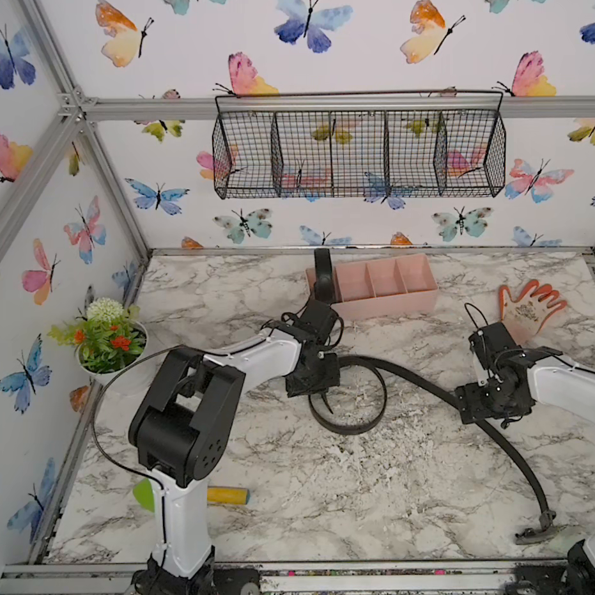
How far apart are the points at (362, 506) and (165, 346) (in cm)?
54.1
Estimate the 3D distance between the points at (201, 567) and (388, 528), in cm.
31.7
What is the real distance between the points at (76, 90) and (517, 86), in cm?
85.9
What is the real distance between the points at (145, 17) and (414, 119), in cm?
52.0
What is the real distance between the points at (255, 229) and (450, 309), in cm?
52.7
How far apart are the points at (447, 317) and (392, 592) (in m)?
0.566
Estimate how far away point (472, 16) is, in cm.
85.1
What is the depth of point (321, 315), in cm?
81.6
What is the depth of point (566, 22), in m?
0.863
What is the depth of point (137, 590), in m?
0.743
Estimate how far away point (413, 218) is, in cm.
122.5
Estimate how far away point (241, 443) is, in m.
0.918
